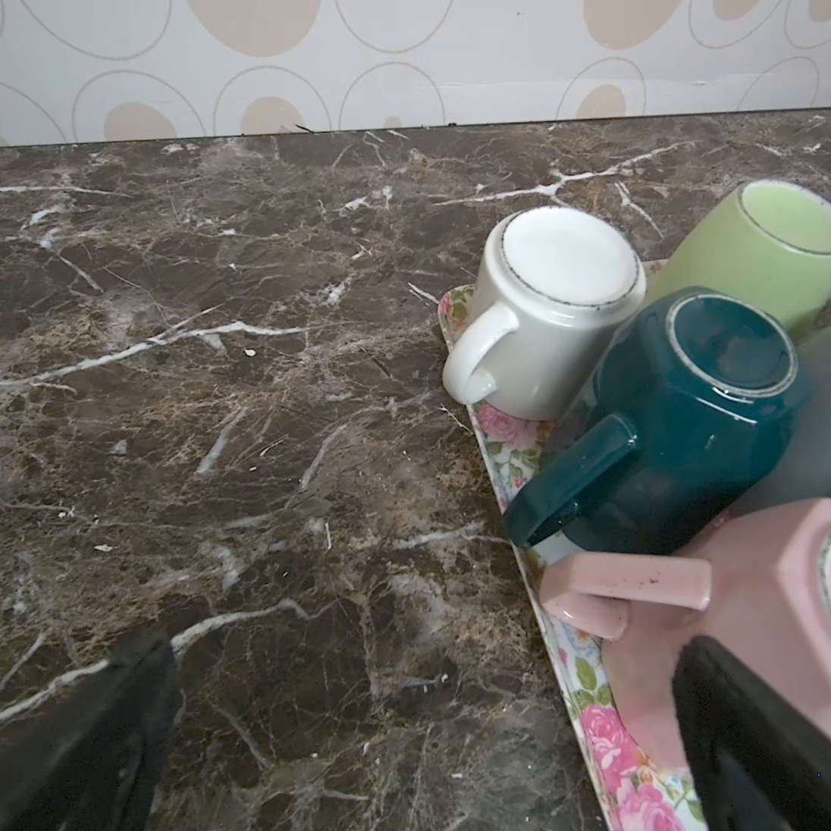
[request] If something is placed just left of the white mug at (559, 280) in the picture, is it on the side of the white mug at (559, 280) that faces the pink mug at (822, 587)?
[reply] No
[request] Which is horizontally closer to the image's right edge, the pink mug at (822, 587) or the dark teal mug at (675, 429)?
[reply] The pink mug
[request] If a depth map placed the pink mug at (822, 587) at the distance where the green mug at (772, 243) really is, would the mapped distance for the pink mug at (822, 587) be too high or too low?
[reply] Too high
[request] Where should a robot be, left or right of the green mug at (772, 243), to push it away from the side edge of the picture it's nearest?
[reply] Right
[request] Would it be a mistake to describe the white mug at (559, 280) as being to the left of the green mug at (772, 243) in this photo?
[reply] No
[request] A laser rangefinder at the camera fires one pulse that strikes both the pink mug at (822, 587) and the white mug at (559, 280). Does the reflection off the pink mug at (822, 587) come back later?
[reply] No
